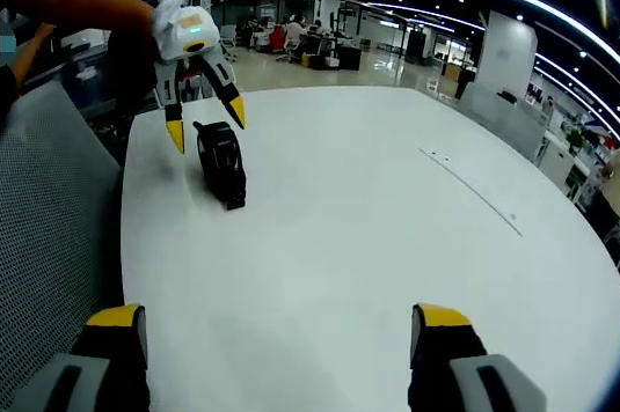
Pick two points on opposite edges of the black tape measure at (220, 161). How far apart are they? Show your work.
True span ≈ 11.5 cm
Endpoints: (213, 122), (230, 209)
Apparent span = √((230 − 213)² + (209 − 122)²) = 89 px
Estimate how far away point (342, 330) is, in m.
0.192
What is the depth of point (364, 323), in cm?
19.6
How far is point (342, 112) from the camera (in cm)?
59.1
